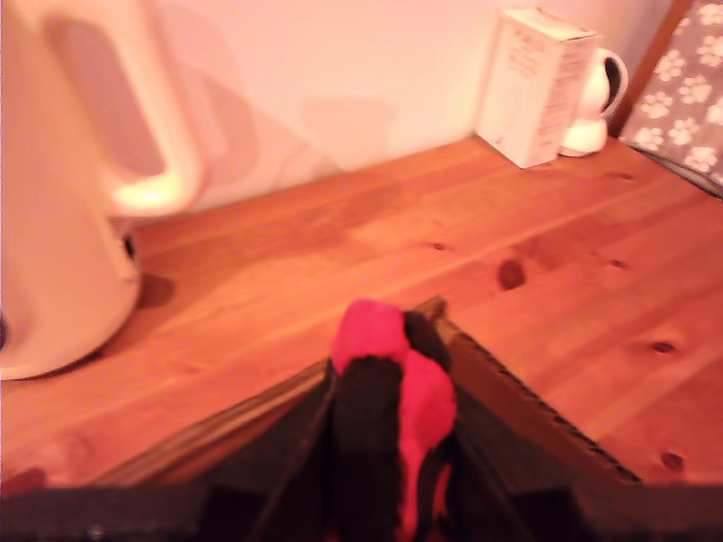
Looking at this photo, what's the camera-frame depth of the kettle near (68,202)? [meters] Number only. 0.301
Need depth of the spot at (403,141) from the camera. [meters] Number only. 0.597
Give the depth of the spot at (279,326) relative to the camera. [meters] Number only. 0.414
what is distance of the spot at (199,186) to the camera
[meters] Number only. 0.324
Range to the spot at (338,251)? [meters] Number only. 0.483
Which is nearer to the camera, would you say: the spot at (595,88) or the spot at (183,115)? spot at (183,115)
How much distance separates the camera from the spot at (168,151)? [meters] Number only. 0.306
